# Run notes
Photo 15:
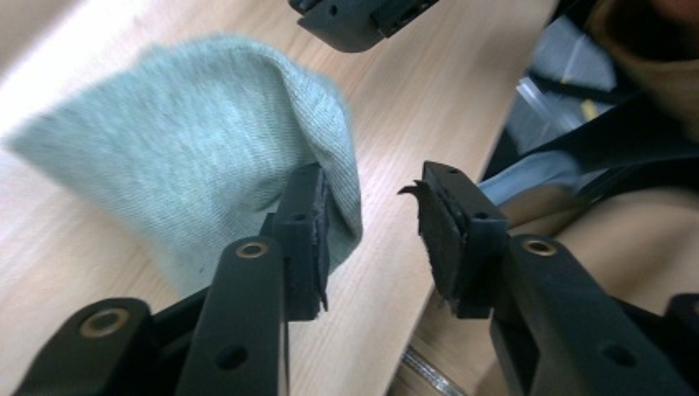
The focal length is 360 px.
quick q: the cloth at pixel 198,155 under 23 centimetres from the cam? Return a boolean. True
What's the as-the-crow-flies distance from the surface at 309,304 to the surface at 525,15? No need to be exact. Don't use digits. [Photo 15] Twenty-three centimetres.
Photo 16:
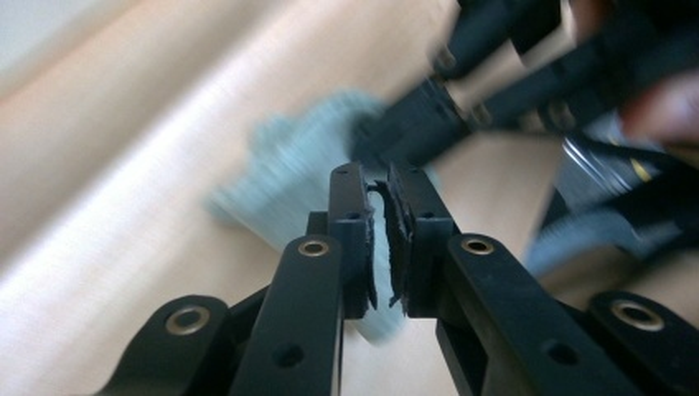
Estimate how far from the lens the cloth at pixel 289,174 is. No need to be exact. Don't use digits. Fourteen centimetres.
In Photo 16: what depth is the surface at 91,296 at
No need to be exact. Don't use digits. Twelve centimetres.
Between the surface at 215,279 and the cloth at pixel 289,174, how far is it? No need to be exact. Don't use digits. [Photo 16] Five centimetres.
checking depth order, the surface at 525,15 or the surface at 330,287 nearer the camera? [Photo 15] The surface at 330,287.
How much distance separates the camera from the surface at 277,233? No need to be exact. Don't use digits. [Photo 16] Thirteen centimetres.
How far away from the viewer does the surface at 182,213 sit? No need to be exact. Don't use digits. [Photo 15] Ten centimetres.
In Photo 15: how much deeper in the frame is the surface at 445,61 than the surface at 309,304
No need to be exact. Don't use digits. Eleven centimetres.
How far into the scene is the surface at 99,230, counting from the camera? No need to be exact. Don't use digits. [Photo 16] Thirteen centimetres.
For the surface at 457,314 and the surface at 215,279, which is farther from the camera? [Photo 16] The surface at 215,279.
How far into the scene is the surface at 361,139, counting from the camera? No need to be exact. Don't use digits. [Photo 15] Sixteen centimetres.
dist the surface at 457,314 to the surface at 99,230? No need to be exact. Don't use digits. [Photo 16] Twelve centimetres.
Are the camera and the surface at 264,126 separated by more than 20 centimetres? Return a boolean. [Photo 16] False
